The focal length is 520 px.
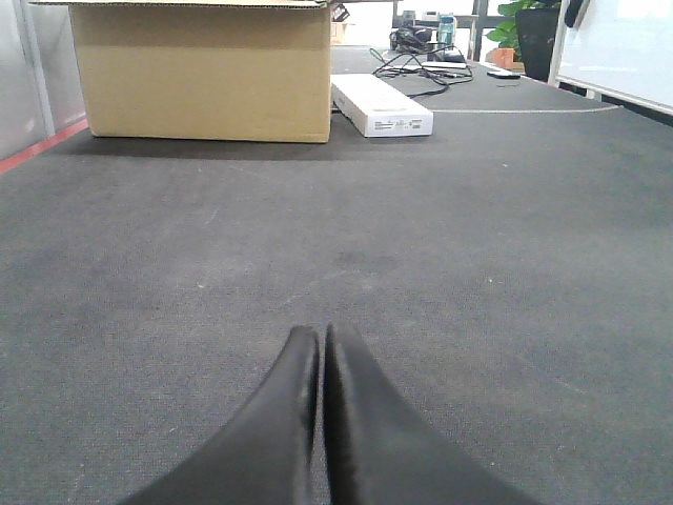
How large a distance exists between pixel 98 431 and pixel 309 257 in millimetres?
274

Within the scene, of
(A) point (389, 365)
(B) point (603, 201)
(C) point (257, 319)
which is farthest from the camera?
(B) point (603, 201)

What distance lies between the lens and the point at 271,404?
0.082m

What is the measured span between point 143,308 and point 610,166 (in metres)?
0.778

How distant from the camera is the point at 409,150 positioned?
0.953 metres

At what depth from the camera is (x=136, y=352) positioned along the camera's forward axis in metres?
0.398

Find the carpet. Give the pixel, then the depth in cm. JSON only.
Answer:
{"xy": [473, 264], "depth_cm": 54.1}

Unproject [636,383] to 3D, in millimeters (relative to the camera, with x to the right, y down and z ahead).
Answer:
(221, 109, 373)

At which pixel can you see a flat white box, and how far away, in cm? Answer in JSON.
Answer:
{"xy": [381, 105], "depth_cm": 111.0}

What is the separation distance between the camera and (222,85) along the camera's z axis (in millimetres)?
950

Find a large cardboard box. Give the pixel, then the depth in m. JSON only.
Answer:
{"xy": [201, 68], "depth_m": 0.937}

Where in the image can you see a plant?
[508,35]

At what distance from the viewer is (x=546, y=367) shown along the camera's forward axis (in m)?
0.389

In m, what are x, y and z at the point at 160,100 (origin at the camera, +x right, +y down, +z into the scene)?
(-0.304, -0.239, 0.964)

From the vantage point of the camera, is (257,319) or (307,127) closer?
(257,319)

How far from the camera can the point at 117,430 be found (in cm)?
32.7

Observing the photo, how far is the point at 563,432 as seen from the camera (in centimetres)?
33.0

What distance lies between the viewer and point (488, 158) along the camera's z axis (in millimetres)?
915

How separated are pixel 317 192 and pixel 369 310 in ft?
1.036

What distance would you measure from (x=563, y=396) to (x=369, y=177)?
1.632 ft

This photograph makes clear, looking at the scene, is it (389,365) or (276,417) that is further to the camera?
(389,365)
